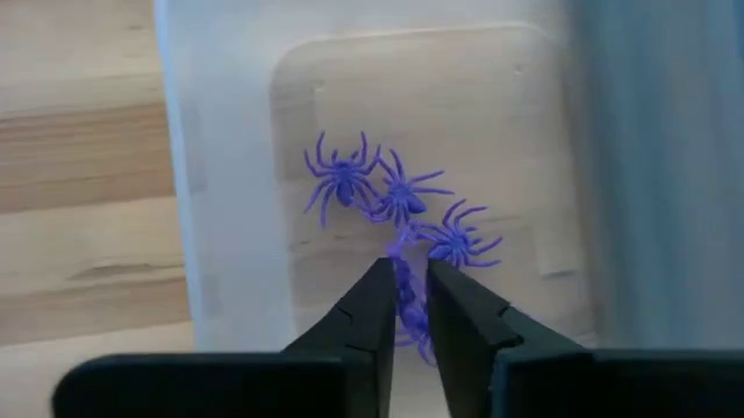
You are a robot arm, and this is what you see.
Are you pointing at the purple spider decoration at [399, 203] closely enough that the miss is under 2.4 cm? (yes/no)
Yes.
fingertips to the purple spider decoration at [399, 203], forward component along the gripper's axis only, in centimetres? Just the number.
3.1
